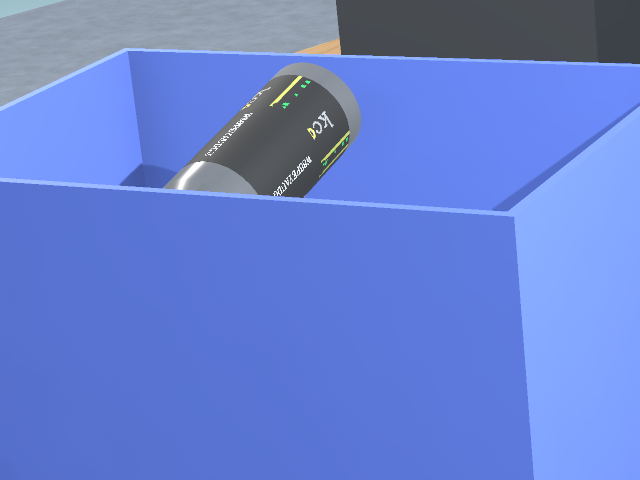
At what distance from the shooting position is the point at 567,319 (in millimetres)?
1046

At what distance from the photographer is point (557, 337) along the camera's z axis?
40.80 inches

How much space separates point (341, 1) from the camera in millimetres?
1525

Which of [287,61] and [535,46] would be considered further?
[535,46]

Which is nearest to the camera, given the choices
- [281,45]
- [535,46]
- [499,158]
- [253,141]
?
[253,141]

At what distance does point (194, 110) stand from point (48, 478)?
0.949 ft

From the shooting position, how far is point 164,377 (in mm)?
1109

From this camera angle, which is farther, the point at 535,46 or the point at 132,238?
the point at 535,46

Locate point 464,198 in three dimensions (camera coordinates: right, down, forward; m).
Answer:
(0.086, -0.025, 1.286)

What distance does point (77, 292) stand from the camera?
111.7 cm

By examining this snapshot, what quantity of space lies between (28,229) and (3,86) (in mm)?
4666

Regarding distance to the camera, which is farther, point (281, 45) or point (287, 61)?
point (281, 45)

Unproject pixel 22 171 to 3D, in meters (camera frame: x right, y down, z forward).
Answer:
(-0.176, -0.040, 1.277)

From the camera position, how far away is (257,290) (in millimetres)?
1062

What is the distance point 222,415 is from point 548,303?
0.184 meters

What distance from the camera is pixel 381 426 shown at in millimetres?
1054

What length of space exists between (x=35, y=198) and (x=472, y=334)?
247 mm

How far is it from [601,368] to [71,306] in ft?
0.899

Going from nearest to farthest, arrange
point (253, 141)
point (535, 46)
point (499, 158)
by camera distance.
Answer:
point (253, 141) → point (499, 158) → point (535, 46)

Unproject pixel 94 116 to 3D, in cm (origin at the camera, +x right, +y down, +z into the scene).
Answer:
(-13.9, -7.6, 133.9)

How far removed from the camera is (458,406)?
1.029m

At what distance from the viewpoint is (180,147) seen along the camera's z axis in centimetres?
137.2

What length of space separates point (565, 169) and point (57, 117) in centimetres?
38.5
